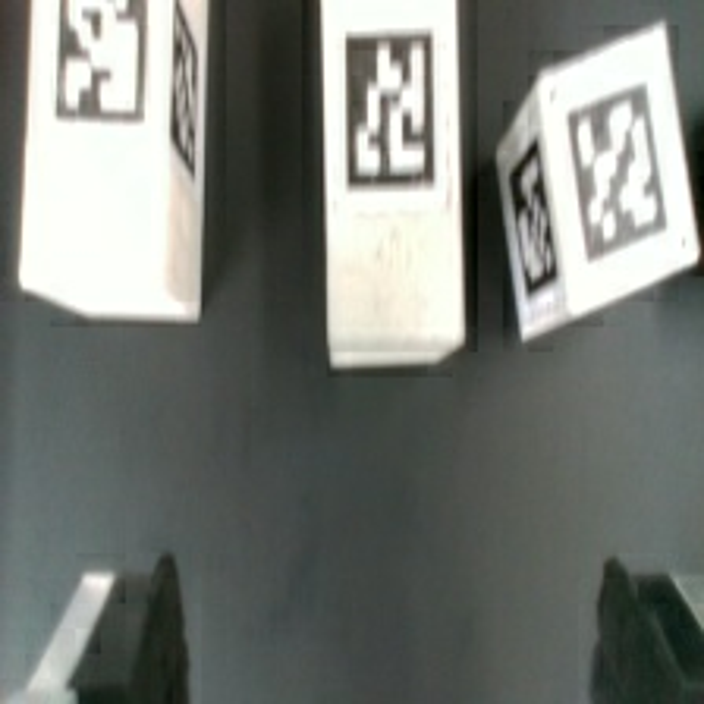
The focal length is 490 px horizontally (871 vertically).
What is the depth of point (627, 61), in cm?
11.3
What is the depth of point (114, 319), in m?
0.137
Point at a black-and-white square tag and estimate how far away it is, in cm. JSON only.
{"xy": [102, 42], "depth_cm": 10.7}
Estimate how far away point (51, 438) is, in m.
0.136
